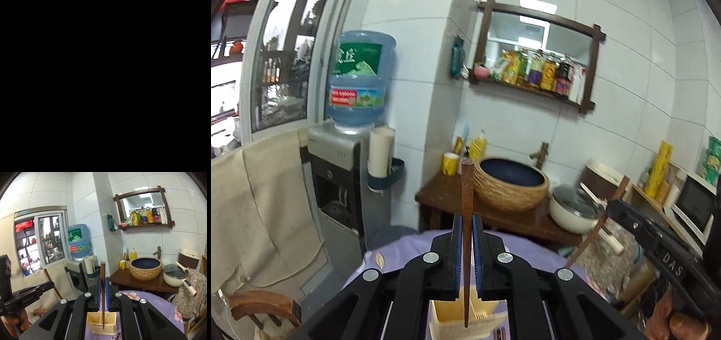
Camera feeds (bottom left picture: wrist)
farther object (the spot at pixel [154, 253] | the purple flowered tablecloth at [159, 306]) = spot at pixel [154, 253]
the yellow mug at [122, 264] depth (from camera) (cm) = 105.5
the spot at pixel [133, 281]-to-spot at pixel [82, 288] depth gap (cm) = 28.2
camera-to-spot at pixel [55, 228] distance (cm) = 90.6
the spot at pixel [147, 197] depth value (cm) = 67.6
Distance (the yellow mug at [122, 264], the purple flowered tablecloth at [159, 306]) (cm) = 75.0
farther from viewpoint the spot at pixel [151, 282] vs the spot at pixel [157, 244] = spot at pixel [157, 244]
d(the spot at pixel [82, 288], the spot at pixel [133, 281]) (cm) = 68.1
